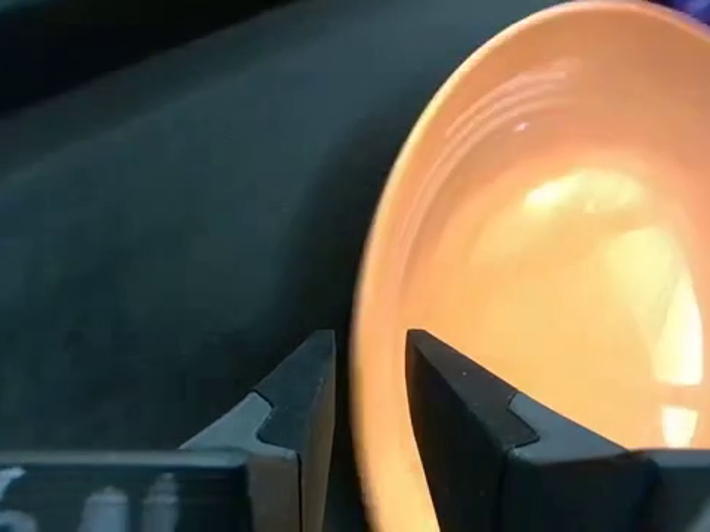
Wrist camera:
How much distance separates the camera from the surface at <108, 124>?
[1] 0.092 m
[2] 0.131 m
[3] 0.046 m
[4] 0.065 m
2
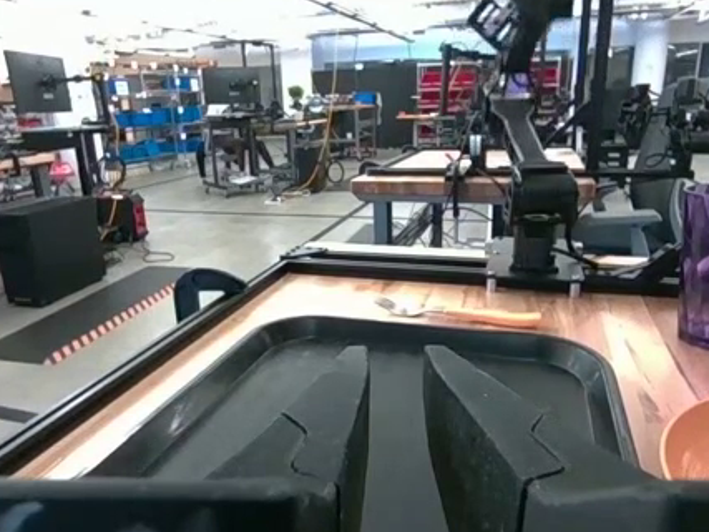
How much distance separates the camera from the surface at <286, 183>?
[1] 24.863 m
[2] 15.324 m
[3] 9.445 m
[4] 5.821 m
4
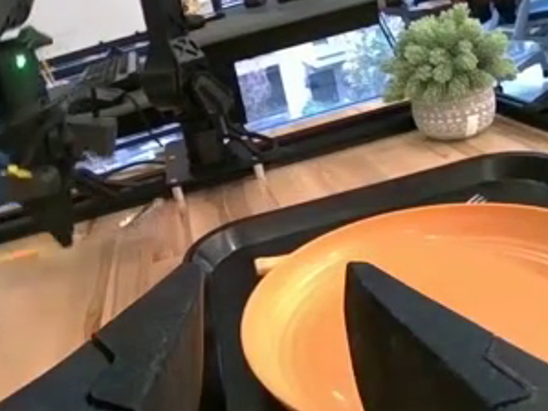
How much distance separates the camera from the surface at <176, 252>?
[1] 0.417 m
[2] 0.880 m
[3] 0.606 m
3
